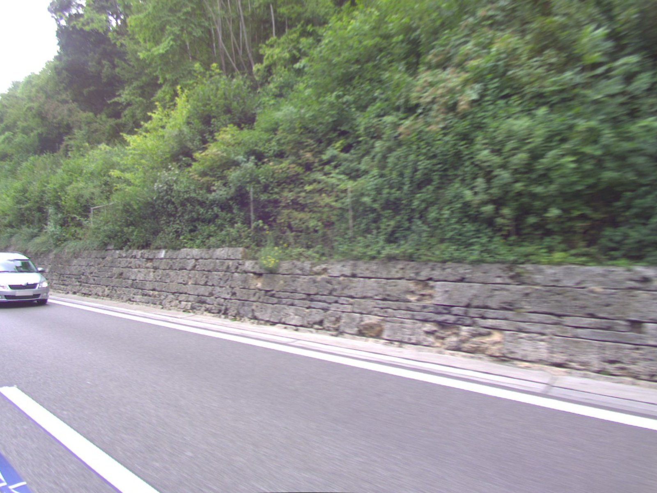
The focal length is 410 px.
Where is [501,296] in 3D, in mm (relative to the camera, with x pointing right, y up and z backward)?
(2471, -686, -5985)

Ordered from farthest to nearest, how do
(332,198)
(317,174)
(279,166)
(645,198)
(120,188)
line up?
(120,188), (279,166), (317,174), (332,198), (645,198)

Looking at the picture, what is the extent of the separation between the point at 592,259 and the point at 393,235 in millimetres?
3118

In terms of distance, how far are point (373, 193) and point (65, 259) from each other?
14.9m

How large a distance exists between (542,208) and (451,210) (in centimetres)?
133

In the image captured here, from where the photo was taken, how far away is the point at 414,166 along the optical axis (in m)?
7.64

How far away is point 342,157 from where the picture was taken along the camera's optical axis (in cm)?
968

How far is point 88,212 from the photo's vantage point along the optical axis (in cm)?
1791

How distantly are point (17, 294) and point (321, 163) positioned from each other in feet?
36.4

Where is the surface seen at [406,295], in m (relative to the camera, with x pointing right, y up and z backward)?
(1.29, -0.78, -6.88)

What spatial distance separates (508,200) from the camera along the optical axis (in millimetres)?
6448

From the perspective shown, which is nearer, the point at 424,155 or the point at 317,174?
the point at 424,155

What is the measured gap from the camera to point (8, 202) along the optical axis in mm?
24450

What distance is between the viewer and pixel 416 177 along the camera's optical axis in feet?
24.7

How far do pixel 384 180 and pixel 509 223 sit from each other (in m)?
2.42

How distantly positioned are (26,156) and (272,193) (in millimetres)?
38367

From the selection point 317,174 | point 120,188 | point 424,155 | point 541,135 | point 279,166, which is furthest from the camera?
point 120,188

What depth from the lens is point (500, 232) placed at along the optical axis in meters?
6.42

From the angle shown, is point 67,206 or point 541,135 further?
point 67,206

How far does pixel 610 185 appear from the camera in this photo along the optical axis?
18.9 ft

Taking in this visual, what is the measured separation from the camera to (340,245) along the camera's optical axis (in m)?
8.56

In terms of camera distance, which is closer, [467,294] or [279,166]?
[467,294]

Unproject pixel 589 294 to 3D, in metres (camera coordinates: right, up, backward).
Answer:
(3.34, -0.59, -5.42)
